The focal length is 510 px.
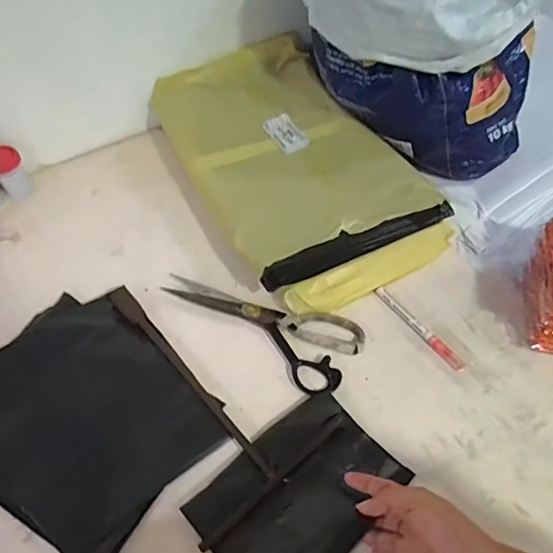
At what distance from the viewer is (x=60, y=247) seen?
68.9cm

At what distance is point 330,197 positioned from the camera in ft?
2.154

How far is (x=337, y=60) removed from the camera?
654 millimetres

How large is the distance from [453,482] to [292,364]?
202mm

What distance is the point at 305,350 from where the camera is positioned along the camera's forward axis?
0.581 metres

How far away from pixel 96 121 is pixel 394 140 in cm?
45.2

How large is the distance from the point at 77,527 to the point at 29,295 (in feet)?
0.959

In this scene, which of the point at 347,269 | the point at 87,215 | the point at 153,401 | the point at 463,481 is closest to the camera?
the point at 463,481

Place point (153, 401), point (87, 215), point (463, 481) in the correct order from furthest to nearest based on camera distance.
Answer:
point (87, 215)
point (153, 401)
point (463, 481)

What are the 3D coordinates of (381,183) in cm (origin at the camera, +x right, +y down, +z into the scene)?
(13.9, -12.3, 66.9)

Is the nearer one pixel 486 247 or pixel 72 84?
pixel 486 247

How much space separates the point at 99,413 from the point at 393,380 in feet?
1.063

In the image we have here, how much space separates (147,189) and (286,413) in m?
0.398

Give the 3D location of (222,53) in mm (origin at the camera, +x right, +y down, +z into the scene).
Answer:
(-85, -351, 795)

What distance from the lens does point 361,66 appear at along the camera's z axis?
25.21 inches

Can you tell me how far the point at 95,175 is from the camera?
0.766 m

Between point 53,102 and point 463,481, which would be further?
point 53,102

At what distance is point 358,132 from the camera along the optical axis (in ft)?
2.278

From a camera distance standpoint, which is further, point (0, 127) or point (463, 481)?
point (0, 127)

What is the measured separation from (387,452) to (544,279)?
25.4cm

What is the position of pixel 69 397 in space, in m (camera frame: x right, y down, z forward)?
(-0.229, 0.134, 0.559)

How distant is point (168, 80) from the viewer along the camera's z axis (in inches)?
30.04

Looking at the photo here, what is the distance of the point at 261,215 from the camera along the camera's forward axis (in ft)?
2.061
